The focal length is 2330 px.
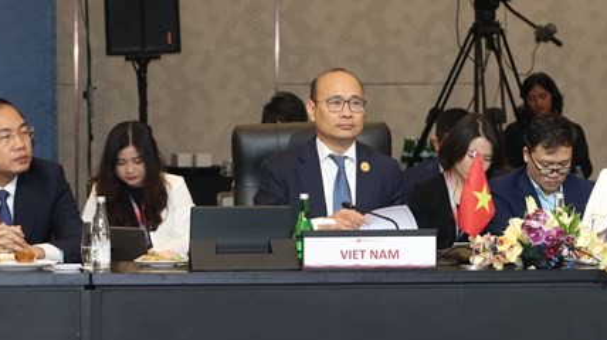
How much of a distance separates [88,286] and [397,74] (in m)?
8.10

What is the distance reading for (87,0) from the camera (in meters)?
12.4

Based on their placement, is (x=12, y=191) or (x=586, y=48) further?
(x=586, y=48)

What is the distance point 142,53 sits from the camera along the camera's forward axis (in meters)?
11.5

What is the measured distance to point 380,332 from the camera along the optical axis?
5.68 metres

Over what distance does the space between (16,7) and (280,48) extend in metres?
2.98

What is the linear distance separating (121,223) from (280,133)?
0.73 m

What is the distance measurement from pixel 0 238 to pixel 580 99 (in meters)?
7.49

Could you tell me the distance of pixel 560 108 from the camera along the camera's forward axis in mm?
11431

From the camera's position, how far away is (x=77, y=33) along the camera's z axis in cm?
1329

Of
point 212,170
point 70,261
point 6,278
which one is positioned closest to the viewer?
point 6,278

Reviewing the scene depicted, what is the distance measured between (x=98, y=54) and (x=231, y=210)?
25.0 feet

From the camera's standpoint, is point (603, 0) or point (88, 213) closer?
point (88, 213)

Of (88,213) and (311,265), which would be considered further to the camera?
(88,213)

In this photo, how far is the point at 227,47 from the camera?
13.5 metres

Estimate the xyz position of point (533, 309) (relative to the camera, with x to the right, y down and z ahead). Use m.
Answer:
(0.57, 0.34, 5.72)

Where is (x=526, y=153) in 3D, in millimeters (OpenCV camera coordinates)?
(720, -53, 7489)

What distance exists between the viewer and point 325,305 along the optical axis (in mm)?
5667

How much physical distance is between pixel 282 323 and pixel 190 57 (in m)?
7.89

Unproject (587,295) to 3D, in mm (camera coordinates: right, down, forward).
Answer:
(702, 310, 5736)

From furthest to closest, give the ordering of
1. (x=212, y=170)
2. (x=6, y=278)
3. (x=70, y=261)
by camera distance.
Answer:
(x=212, y=170), (x=70, y=261), (x=6, y=278)

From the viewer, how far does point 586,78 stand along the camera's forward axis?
540 inches

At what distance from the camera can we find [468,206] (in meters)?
6.27
